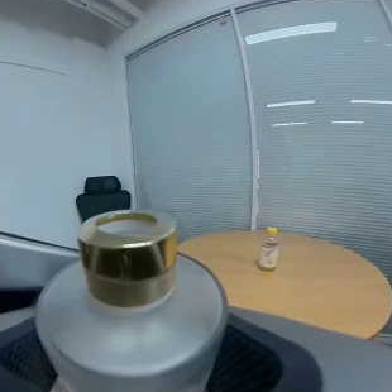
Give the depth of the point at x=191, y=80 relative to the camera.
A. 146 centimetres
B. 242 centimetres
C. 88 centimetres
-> A
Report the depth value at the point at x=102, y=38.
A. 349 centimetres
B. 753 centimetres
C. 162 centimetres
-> C
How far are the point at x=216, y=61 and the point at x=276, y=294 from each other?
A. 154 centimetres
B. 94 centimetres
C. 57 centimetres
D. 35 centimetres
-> A
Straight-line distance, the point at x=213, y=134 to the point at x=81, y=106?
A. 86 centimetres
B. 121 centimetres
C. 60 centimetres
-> B
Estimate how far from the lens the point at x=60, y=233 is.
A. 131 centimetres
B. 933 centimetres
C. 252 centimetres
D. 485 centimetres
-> A
